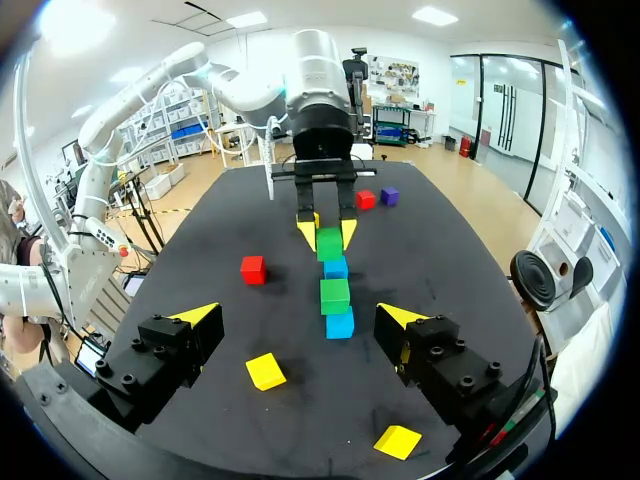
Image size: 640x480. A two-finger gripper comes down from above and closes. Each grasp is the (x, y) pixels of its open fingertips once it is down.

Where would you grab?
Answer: [[247, 382], [290, 365]]

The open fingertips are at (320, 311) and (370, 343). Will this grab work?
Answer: No

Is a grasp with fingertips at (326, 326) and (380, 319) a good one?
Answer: No

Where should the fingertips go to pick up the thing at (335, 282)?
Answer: [[311, 313], [361, 309]]

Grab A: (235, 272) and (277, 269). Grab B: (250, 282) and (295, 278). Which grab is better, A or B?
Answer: A

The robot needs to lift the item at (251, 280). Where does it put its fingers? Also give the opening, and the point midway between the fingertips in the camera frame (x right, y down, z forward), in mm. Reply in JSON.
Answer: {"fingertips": [[240, 274], [272, 274]], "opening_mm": 51, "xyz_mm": [-76, 63, 310]}

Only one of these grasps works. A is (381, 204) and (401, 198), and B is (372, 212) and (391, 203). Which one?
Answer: A

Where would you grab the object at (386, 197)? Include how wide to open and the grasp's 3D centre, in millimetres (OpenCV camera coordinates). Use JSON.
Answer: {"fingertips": [[372, 196], [405, 201]], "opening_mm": 80, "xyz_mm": [194, -79, 464]}

